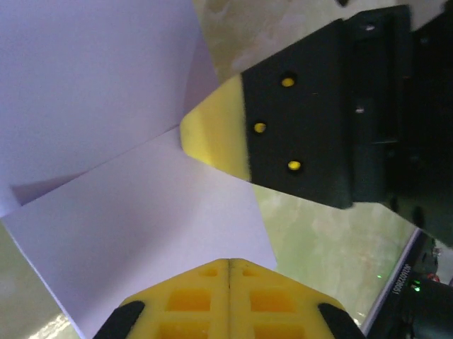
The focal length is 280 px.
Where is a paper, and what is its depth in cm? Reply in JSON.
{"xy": [154, 213], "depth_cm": 11.5}
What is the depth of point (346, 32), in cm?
8.5
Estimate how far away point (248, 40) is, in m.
0.145
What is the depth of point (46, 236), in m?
0.091
